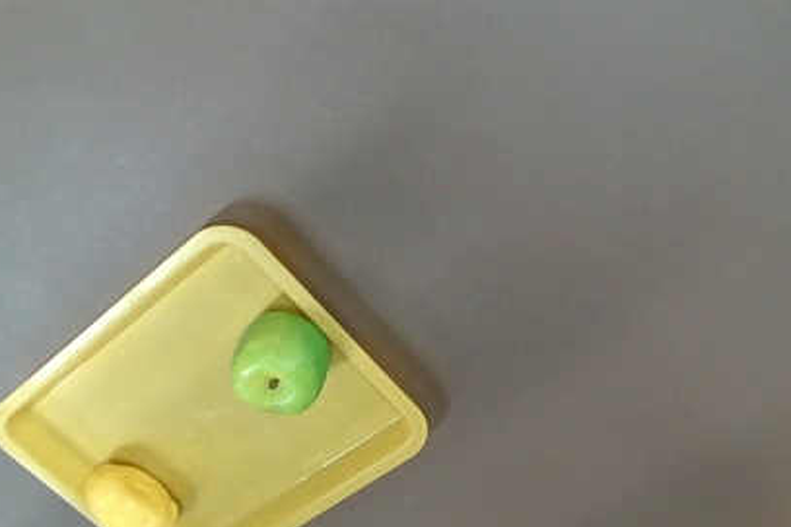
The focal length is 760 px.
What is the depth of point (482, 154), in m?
0.56
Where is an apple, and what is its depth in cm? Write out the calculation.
Pixel: (278, 370)
Opposite edges: (269, 409), (292, 314)
Size in pixels = √((292 − 269)² + (409 − 314)²) = 98 px
Actual size ≈ 7.7 cm
Distance from the camera = focal length × actual size / size in pixels = 760 × 7.7 / 98 = 59.7 cm
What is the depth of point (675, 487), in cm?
69.3
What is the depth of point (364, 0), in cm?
51.9
